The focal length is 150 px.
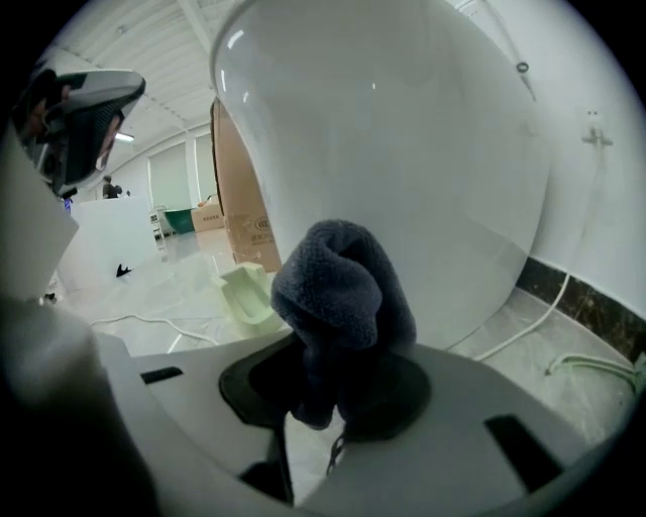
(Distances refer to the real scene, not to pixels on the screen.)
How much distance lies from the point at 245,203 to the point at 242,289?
0.285 m

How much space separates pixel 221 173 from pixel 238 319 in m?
0.433

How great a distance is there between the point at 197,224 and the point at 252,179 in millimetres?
2987

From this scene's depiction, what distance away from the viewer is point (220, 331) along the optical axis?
26.4 centimetres

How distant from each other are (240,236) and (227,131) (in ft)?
1.123

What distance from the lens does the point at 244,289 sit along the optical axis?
28.9cm

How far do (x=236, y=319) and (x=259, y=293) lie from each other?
0.242 ft

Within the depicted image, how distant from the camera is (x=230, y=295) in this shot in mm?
233

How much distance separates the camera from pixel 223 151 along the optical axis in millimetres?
366

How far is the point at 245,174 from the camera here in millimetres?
404

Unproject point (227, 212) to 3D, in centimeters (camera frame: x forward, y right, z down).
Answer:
(43.1, -31.7, -13.4)

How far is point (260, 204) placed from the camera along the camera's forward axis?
0.444m

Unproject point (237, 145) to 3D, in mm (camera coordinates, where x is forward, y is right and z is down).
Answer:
(370, -271, -331)

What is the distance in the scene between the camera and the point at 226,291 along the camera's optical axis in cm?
22.8

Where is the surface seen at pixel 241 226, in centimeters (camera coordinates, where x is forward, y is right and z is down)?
(45.4, -27.5, -9.0)

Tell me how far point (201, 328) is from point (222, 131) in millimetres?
555

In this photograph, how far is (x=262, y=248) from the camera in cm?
49.1

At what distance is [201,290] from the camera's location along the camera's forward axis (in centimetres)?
42.8
